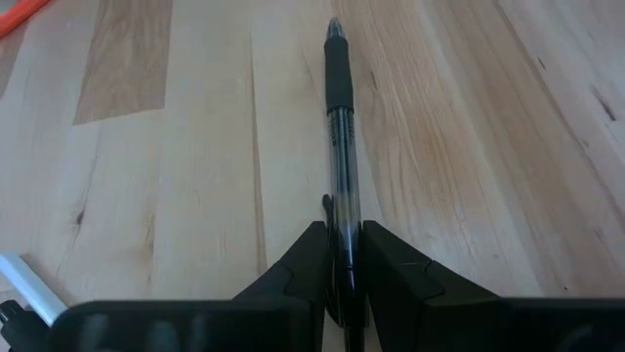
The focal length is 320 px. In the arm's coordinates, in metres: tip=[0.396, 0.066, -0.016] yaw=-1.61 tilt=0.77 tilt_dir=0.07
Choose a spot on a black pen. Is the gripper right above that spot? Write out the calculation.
Black pen: at (344, 216)
Spot straight below the gripper: (343, 231)
Gap right in the picture ≈ 0.001 m
Gap up in the picture ≈ 0.005 m
Picture right, in the arm's axes = (cos(yaw), sin(yaw)) = (cos(-1.61), sin(-1.61)) = (-0.039, -0.999)
Picture up, in the arm's axes = (-sin(yaw), cos(yaw)) = (0.999, -0.039)
Move = gap right * picture right + gap up * picture up = 0.001 * (-0.039, -0.999) + 0.005 * (0.999, -0.039) = (0.005, -0.001) m
Goal = tip + move = (0.396, 0.066) + (0.005, -0.001) = (0.401, 0.065) m
Length of the move = sqrt(0.005^2 + (-0.001)^2) = 0.005 m
Lined up (within 0.02 m)? 0.005 < 0.02, so yes
